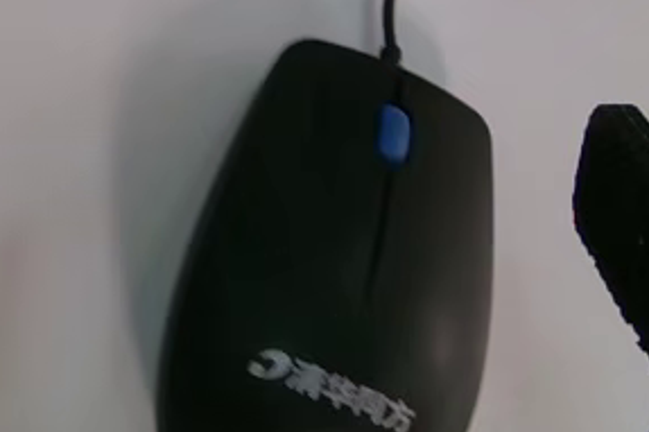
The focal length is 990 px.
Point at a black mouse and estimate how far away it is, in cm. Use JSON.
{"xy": [326, 335], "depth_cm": 19.4}
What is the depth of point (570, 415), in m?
0.24
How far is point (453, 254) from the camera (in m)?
0.21
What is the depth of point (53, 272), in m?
0.22
